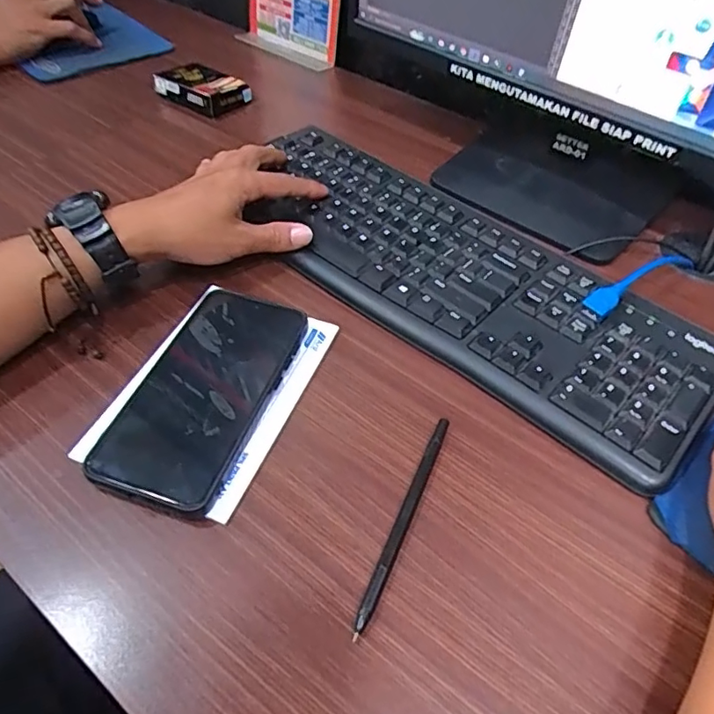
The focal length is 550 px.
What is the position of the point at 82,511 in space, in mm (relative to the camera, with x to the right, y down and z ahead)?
(-156, 88, 312)

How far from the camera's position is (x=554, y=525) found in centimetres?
31.5

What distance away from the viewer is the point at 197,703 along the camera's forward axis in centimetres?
25.2

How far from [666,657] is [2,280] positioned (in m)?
0.430

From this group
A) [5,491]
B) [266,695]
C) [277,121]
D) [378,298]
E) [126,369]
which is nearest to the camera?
[266,695]

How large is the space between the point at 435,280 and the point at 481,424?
0.392 feet

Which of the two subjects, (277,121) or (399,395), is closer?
(399,395)

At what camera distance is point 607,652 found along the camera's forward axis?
273mm

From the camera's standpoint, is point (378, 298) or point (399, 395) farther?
point (378, 298)

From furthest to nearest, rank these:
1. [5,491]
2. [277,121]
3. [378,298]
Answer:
[277,121], [378,298], [5,491]

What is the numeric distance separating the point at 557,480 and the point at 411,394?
0.105 m

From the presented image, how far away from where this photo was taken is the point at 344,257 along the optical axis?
43.6 centimetres

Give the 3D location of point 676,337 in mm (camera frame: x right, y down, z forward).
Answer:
(227, -14, 389)

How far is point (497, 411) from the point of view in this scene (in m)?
0.366

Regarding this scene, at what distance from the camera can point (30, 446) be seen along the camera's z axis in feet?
1.104

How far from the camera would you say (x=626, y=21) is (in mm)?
413

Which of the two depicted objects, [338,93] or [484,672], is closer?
[484,672]

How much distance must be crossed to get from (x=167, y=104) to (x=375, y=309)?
40.4 centimetres

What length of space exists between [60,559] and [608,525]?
1.004 feet

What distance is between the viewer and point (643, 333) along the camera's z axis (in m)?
0.391

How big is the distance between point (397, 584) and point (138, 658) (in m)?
0.132

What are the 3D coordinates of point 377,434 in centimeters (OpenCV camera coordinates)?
(1.3, 5.0, 35.0)

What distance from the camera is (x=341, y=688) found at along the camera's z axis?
25.9cm
